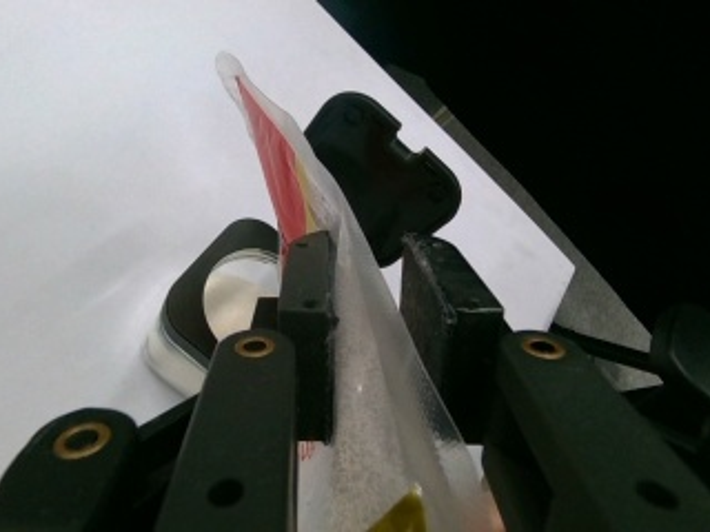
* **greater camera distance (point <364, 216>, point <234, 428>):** point <364, 216>
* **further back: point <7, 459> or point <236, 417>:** point <7, 459>
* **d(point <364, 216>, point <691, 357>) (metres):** 0.296
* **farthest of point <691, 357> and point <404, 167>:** point <691, 357>
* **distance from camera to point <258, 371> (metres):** 0.068
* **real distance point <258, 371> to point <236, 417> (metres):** 0.010
